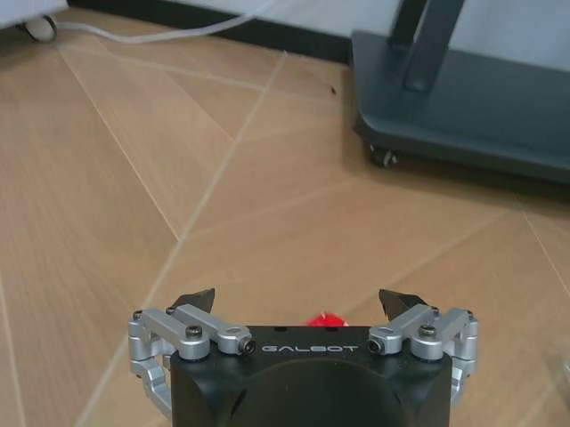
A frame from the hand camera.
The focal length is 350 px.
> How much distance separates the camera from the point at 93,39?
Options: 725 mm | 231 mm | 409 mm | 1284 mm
725 mm
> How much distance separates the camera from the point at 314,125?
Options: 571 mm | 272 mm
571 mm
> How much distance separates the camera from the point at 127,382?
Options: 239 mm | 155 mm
239 mm
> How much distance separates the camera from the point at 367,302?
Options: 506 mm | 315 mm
315 mm
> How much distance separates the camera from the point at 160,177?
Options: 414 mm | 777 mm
414 mm
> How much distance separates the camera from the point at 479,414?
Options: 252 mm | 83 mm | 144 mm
252 mm
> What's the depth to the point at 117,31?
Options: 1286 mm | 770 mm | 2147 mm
770 mm
